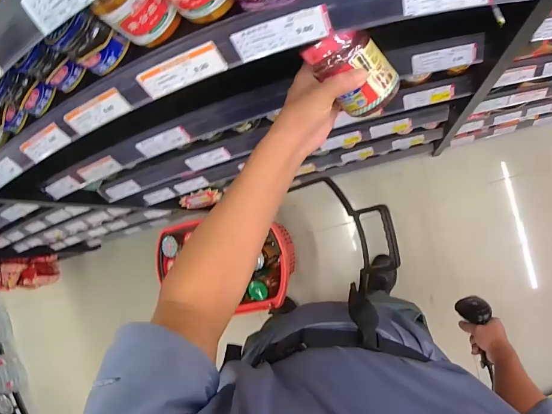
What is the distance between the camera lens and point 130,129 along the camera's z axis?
1.774 ft

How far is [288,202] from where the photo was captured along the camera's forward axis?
144.1cm

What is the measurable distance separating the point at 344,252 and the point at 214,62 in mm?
1156

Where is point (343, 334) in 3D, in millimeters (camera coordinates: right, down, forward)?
(72, 149, 410)

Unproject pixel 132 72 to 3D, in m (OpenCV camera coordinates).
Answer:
(-0.163, -0.134, 0.355)

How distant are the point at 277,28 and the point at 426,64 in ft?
0.798

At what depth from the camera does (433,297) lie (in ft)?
4.014

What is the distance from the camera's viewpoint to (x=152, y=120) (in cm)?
52.9

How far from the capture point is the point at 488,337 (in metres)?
0.567

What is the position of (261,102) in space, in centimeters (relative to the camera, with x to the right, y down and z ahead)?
(-2.6, -14.9, 52.2)

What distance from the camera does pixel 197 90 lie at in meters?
0.466

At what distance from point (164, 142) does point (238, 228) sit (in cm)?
25.8

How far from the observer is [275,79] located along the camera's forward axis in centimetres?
48.5

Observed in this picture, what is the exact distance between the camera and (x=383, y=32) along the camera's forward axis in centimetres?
42.7

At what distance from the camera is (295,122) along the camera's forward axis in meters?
0.374
